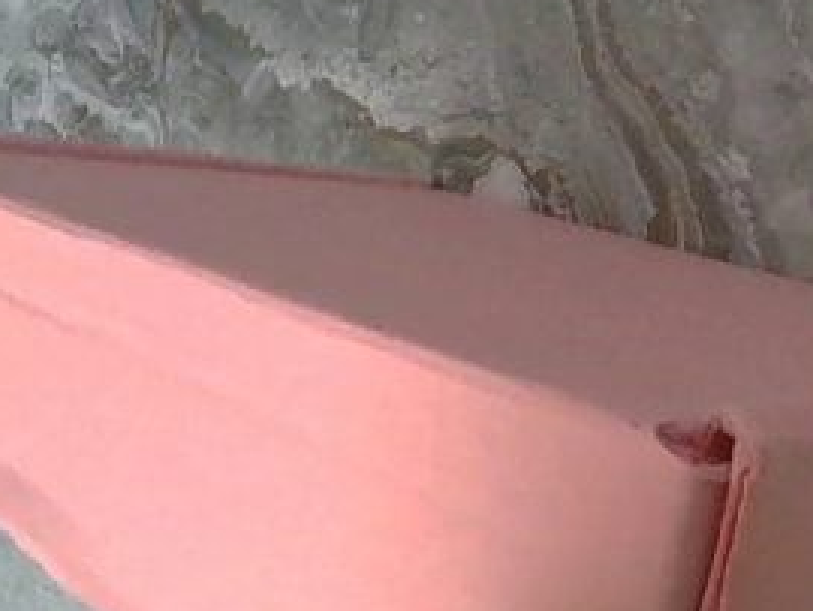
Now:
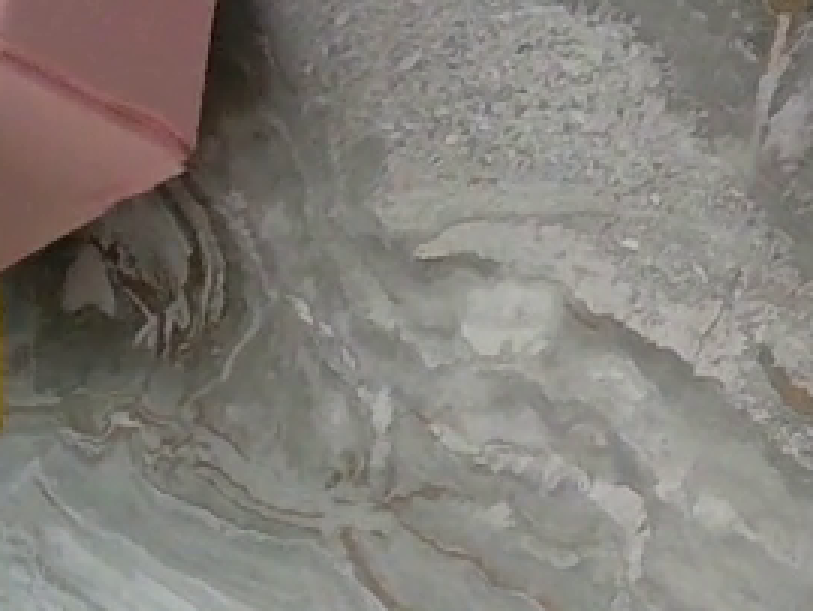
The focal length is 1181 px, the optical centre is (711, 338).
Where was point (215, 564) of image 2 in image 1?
hidden
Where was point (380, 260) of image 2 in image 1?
out of view
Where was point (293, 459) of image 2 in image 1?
hidden
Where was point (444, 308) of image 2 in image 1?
out of view
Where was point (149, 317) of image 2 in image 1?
hidden
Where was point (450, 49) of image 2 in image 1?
out of view
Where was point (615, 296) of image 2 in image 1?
out of view
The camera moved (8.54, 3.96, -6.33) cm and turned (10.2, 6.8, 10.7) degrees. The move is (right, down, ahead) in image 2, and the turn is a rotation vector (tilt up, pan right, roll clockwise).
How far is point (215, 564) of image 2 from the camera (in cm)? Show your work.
Same point in image 1: hidden, so can't triangulate
Estimated depth ≈ 26.5 cm
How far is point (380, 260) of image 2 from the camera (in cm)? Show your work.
Same point in image 1: out of view, so can't triangulate
Estimated depth ≈ 24.3 cm
